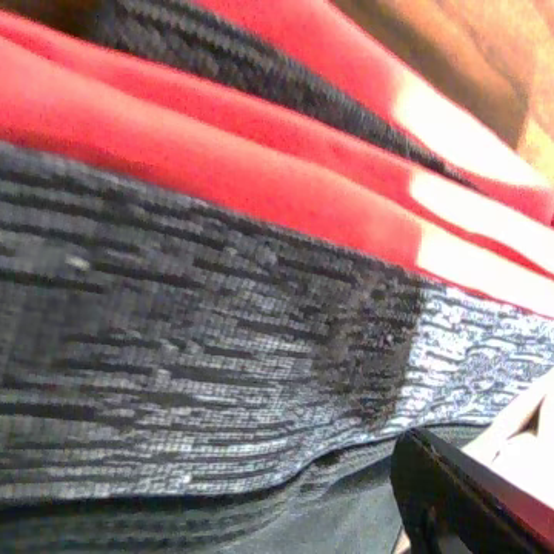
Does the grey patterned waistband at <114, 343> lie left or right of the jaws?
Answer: left
